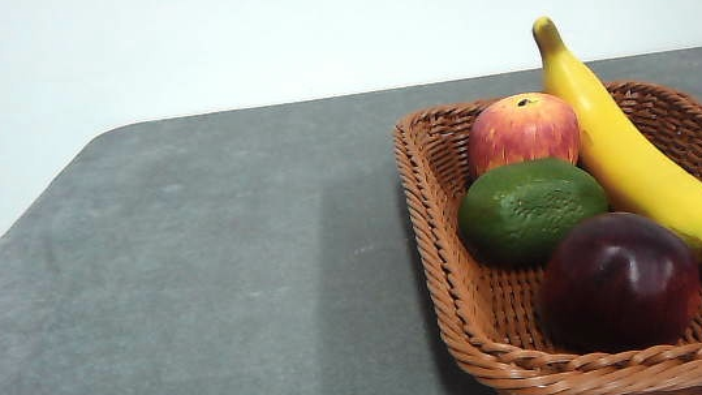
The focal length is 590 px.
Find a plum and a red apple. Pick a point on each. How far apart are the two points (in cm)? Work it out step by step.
Plum: at (621, 282), depth ≈ 24.1 cm
Red apple: at (522, 131), depth ≈ 35.8 cm
Gap across the image ≈ 9.1 cm
Depth gap = 35.8 − 24.1 = 11.7 cm
Distance = √(gap across the image² + depth gap²) = √(9.1² + 11.7²) = 14.8 cm
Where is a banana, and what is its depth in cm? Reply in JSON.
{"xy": [629, 158], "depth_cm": 34.9}
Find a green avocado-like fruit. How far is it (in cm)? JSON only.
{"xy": [532, 207], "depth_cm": 31.3}
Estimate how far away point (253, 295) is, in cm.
37.0
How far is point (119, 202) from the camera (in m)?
0.516
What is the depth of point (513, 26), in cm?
67.0
